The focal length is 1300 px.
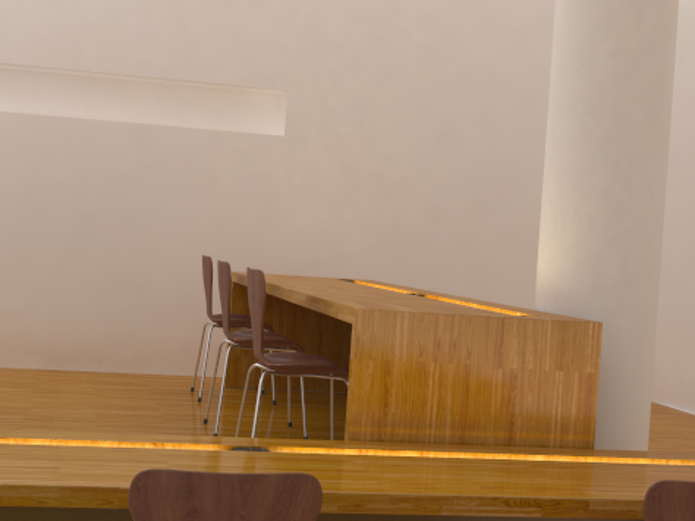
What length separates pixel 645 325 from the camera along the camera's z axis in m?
4.41

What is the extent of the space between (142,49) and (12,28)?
700 millimetres

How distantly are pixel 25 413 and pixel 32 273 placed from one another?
1791 millimetres

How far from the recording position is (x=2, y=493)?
2.80 m

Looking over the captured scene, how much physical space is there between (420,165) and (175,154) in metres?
1.41

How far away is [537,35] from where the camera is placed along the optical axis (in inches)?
302

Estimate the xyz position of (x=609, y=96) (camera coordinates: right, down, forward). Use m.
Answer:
(0.88, -0.55, 4.35)

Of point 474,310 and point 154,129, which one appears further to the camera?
point 154,129

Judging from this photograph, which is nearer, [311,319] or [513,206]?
[311,319]

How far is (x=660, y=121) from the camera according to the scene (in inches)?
173

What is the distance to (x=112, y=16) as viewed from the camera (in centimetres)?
717

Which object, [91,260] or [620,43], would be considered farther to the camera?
[91,260]

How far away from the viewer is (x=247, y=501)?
2.61 m

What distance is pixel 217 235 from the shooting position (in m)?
7.31

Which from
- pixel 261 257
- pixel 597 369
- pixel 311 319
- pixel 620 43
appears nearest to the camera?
pixel 597 369

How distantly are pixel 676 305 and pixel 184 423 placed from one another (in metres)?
3.20

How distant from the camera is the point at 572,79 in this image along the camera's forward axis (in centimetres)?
442

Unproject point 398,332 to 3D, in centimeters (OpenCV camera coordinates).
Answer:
(15, 21, 377)

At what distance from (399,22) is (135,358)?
243cm

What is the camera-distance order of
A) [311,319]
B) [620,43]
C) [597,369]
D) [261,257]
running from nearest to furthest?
[597,369], [620,43], [311,319], [261,257]

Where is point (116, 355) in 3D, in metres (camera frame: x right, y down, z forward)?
(-1.28, 0.53, 7.22)

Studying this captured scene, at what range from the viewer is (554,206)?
14.6ft

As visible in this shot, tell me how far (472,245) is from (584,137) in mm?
3249
